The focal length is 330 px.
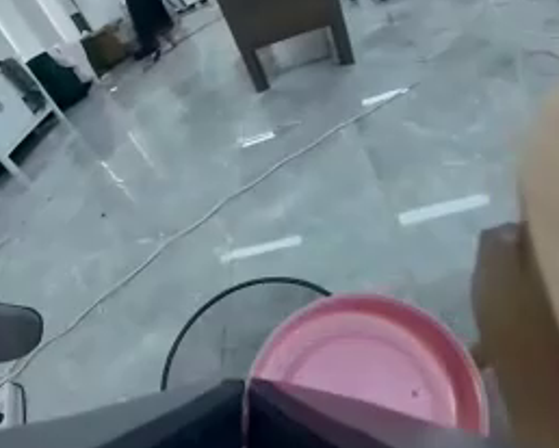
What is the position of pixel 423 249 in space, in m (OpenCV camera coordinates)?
(0.294, 0.053, 0.646)

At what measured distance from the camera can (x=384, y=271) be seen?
64.5cm

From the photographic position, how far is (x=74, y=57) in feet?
9.007

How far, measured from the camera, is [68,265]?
3.343ft

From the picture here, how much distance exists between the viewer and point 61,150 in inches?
79.65

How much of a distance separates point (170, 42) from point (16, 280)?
3.094 meters

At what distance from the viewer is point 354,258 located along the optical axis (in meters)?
0.688

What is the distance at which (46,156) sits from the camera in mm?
2076

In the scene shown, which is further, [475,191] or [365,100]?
[365,100]

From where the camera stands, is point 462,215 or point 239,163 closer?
point 462,215

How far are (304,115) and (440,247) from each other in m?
0.716

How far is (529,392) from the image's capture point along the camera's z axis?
13.9cm

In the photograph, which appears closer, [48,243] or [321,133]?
[321,133]

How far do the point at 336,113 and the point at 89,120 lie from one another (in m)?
2.111

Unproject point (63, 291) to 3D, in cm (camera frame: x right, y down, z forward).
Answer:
(-70.6, 22.5, 93.4)

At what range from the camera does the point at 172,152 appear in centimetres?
130.6

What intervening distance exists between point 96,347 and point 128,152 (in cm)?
104.6
